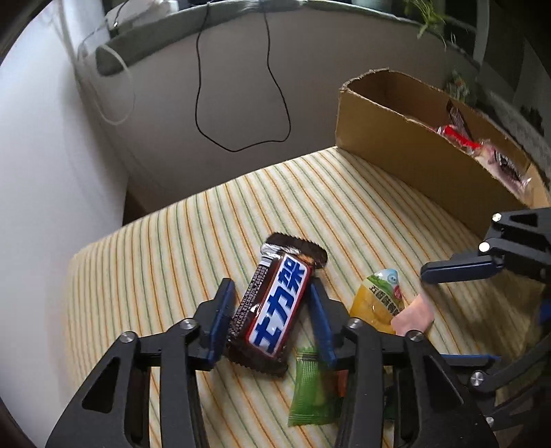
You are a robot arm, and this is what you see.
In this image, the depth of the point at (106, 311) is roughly 5 inches.
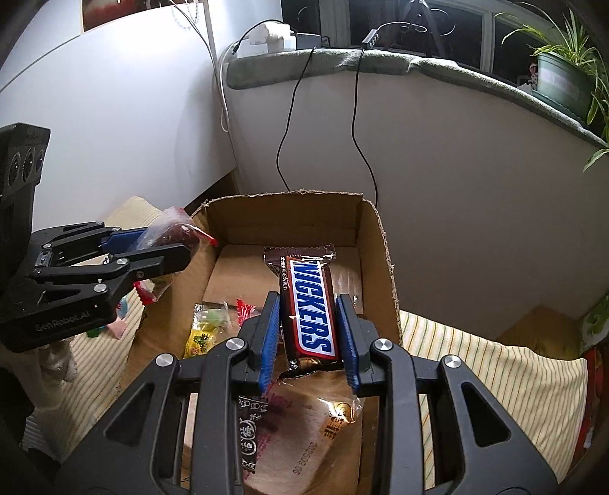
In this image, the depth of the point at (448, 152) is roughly 13 inches.
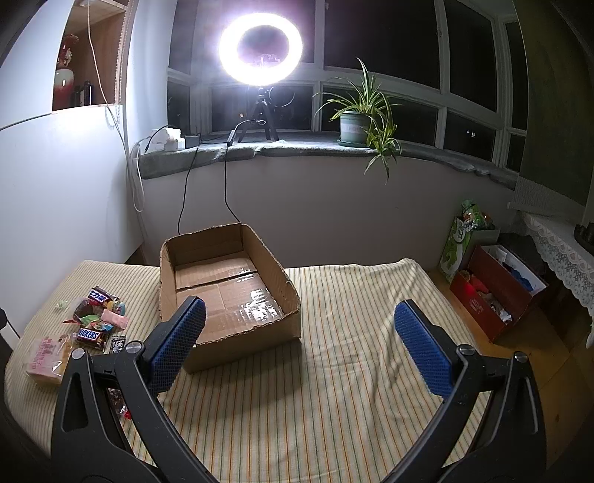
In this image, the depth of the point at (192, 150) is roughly 23 inches.
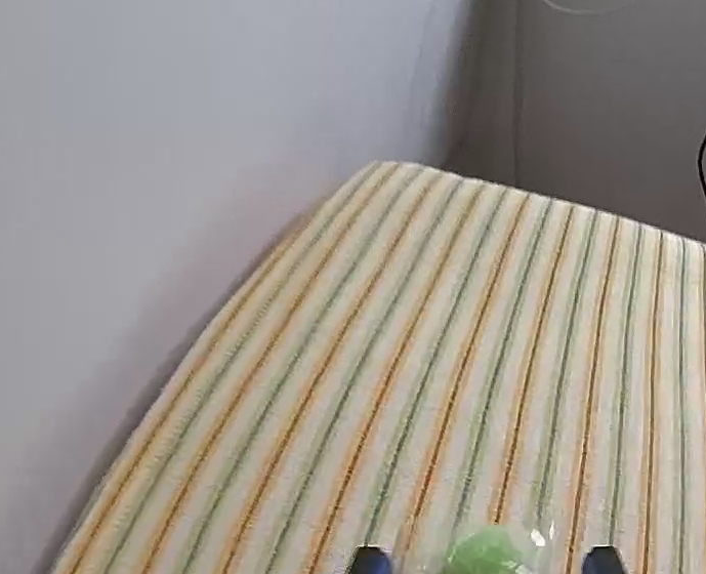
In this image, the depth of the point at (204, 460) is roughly 6 inches.
